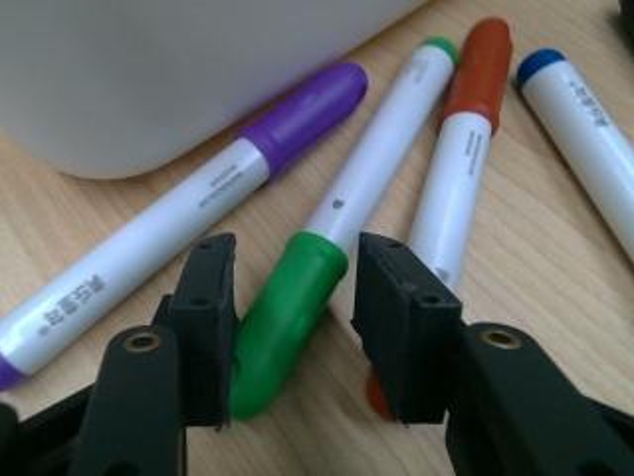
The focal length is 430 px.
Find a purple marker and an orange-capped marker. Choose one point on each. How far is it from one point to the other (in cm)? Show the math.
Purple marker: at (24, 342), depth ~ 9.8 cm
Orange-capped marker: at (438, 238), depth ~ 11.3 cm
Gap across the image ~ 10.3 cm
Depth gap = 11.3 - 9.8 = 1.5 cm
Distance = sqrt(gap across the image**2 + depth gap**2) = sqrt(10.3**2 + 1.5**2) = 10.4 cm
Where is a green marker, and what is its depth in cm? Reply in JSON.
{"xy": [310, 272], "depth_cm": 10.5}
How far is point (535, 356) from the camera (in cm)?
6.2
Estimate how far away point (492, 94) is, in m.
0.13
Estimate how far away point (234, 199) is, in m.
0.12
